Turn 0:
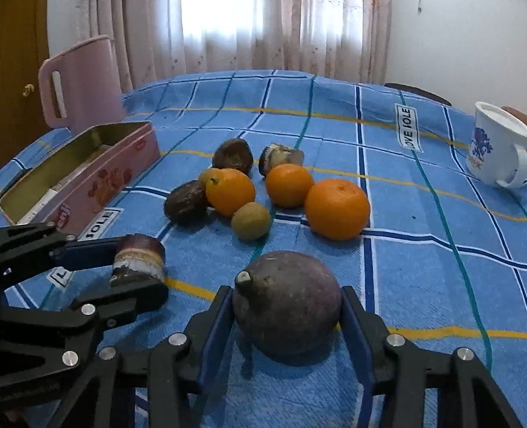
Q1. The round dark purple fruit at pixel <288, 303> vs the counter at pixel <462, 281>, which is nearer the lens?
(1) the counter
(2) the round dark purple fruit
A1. 2

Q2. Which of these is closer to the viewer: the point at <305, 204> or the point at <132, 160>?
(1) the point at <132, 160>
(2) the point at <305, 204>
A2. 2

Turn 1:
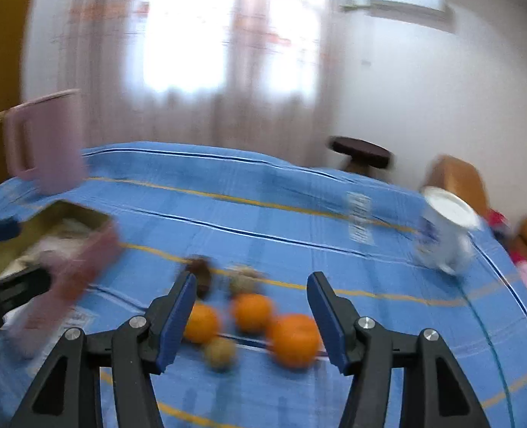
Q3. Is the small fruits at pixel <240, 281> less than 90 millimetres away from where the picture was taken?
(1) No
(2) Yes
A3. 1

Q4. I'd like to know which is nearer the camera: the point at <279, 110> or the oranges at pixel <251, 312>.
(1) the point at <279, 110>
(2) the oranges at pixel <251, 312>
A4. 2

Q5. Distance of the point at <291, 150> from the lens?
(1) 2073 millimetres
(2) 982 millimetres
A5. 1

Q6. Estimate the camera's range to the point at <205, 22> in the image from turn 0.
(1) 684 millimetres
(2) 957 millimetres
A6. 2

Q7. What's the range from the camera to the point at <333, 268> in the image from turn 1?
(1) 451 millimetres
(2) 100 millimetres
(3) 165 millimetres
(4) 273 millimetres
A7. 4

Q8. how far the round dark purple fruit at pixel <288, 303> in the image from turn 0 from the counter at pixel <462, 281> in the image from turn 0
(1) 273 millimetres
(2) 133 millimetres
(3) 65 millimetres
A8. 2

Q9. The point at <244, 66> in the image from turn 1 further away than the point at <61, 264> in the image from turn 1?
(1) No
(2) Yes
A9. 2

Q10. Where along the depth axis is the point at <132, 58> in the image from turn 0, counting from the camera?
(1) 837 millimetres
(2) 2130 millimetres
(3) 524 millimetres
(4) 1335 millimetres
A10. 1

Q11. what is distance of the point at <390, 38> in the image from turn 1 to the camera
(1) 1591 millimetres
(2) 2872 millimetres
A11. 1

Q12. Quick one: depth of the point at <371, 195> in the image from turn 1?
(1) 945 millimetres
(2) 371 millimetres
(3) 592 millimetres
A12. 2

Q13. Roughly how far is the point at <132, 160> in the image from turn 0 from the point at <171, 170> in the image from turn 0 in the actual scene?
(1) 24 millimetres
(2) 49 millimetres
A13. 2

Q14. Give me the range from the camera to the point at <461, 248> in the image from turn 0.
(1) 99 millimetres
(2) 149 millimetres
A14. 2

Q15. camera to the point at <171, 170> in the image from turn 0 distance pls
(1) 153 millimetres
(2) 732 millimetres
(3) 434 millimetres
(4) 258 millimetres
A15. 4

